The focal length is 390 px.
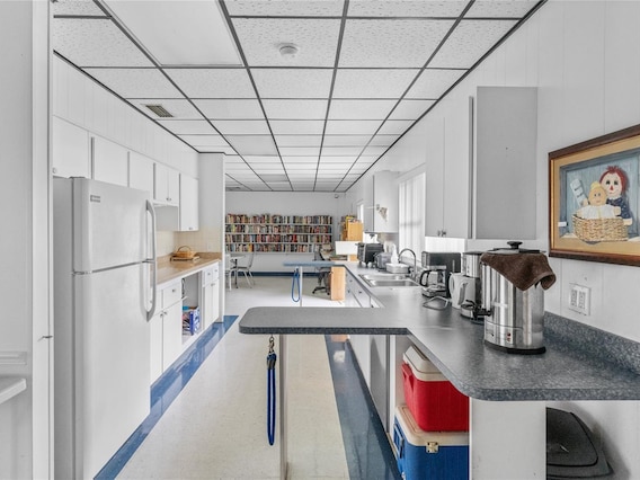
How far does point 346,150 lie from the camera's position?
5550 millimetres

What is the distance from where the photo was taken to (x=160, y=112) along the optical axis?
12.4 feet

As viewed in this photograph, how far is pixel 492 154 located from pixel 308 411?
7.36 feet

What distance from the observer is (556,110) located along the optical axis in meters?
1.85

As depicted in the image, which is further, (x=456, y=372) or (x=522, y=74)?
(x=522, y=74)

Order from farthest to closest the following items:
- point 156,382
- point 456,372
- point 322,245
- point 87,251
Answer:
point 322,245 > point 156,382 > point 87,251 > point 456,372

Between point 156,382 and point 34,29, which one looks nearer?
point 34,29

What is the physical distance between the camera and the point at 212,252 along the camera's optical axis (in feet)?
18.9

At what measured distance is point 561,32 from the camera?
5.92 feet

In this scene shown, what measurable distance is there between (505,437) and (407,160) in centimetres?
354

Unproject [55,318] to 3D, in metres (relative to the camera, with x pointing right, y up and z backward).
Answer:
(-1.45, -0.43, -2.13)

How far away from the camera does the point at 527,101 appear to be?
199 cm

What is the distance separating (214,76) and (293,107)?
92 cm

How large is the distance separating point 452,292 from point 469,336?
2.13 ft

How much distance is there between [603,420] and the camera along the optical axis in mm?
1559

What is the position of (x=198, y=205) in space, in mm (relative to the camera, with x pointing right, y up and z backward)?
(-1795, 511, -5789)

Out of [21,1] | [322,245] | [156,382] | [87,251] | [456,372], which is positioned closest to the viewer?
[456,372]

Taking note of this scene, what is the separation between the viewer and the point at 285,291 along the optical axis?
8721 mm

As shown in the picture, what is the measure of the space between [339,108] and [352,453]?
282cm

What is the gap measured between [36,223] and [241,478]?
1710mm

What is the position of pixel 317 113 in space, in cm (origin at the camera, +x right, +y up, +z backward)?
(-3, 123, -379)

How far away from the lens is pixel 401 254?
16.3ft

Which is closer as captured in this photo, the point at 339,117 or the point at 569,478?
the point at 569,478
